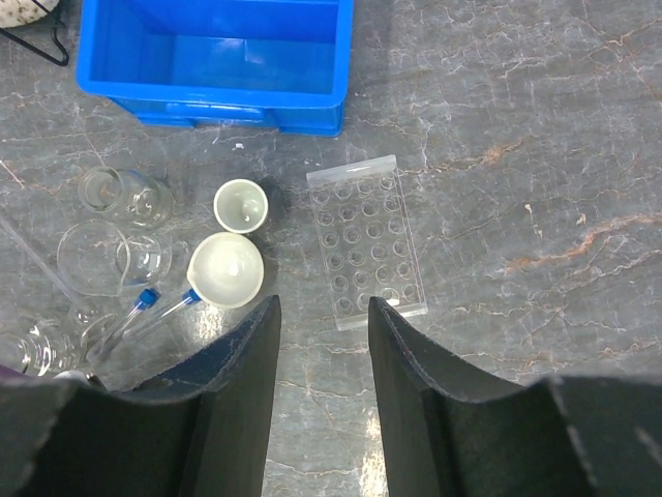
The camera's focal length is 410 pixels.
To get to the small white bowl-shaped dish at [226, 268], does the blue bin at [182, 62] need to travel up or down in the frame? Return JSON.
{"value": "down"}
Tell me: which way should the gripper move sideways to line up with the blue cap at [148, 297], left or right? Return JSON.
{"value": "left"}
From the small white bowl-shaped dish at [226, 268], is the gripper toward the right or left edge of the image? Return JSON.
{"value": "right"}
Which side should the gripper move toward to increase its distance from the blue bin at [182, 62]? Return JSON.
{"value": "right"}
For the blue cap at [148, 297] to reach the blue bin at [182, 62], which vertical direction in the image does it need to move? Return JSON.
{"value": "up"}
